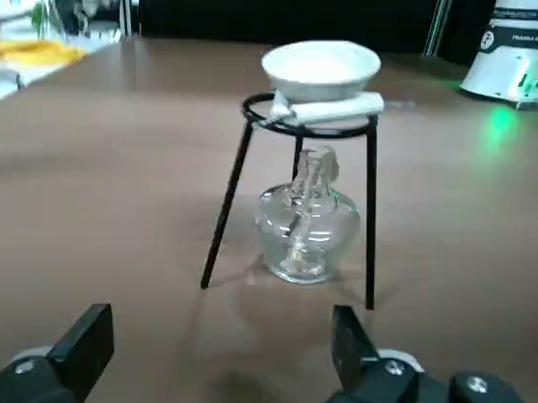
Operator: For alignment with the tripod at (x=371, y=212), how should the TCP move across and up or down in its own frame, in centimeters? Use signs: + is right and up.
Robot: 9.1, 2.3
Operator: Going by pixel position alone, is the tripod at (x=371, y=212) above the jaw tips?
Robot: yes
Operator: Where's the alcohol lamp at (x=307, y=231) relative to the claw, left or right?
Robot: right
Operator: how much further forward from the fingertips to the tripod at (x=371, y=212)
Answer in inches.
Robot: 3.9
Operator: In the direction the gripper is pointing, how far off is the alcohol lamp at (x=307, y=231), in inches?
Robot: 4.2
